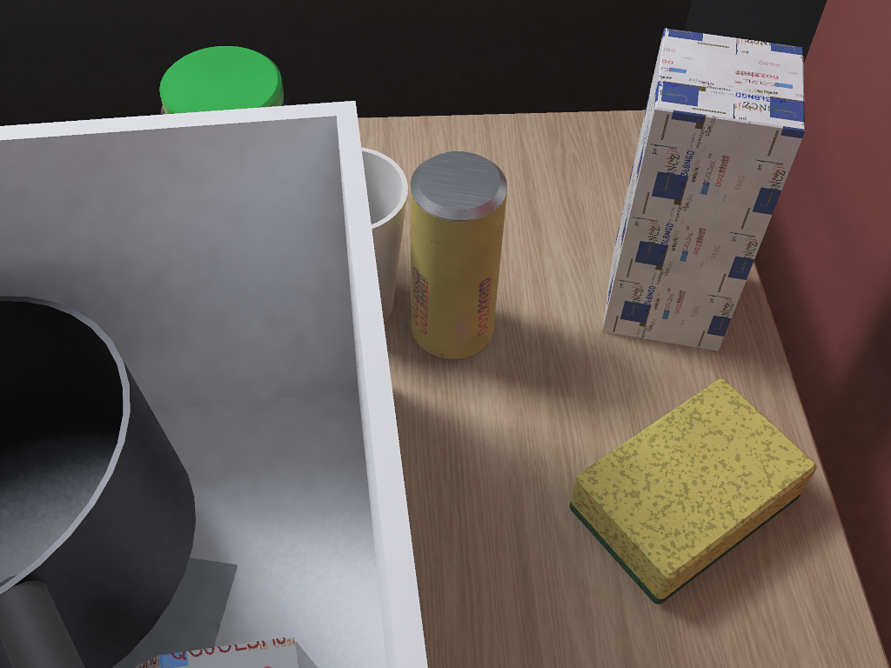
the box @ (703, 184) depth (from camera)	21.6 inches.
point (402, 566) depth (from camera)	12.8 inches.
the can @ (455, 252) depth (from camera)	22.1 inches.
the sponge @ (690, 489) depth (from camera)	21.8 inches.
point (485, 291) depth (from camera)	23.6 inches.
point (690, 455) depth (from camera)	22.3 inches.
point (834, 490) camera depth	30.0 inches.
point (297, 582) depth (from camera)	21.7 inches.
